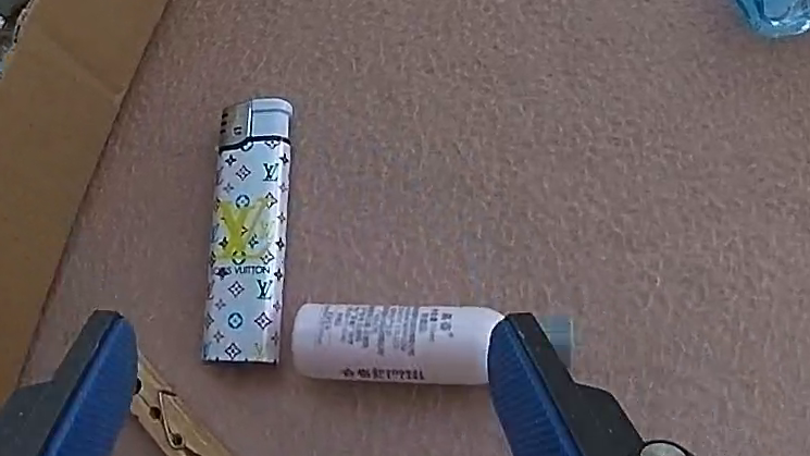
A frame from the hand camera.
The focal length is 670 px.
(1) Tell me which of the lighter and the white bottle seen at (339, 343) is more distant from the lens. Use a full sentence.
Solution: Comparing the white bottle seen at (339, 343) and the lighter, the more distant object is the lighter.
(2) Before the grasp: does the lighter fit within a 1 cm grip aperture?
Solution: no
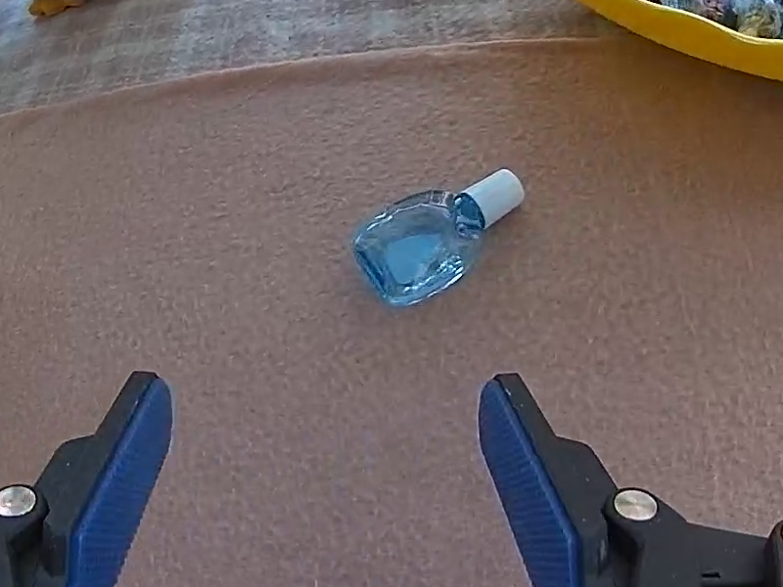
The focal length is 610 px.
(3) Before the grasp: does the small blue bottle fit within a 7 cm grip aperture?
Solution: yes
